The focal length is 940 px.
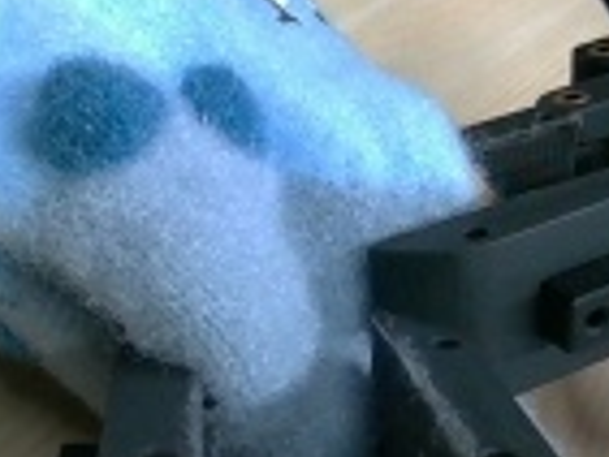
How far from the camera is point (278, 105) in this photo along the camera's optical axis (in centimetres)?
9.7

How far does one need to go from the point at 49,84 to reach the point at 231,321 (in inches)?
1.03

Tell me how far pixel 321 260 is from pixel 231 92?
0.064 ft

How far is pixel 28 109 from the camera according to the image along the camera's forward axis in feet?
0.263

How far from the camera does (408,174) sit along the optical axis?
106mm

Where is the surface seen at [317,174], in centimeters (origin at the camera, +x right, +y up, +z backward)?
(0.1, 0.5, -9.9)

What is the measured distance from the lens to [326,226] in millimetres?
99

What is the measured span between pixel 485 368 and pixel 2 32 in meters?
0.053

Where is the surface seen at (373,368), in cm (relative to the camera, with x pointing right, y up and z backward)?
(0.7, -1.4, -9.6)

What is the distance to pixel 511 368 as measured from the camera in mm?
112

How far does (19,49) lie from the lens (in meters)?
0.083

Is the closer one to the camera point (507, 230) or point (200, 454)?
point (200, 454)

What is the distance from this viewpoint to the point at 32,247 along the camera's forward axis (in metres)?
0.080

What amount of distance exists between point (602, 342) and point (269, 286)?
2.02 inches

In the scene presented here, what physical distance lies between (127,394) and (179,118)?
0.085 ft

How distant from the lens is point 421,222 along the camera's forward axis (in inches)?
4.18

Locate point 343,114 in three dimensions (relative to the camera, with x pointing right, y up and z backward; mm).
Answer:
(4, 12, -102)

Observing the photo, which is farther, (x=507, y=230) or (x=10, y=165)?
(x=507, y=230)

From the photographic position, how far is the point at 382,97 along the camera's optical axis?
0.356ft

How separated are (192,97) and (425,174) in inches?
1.18
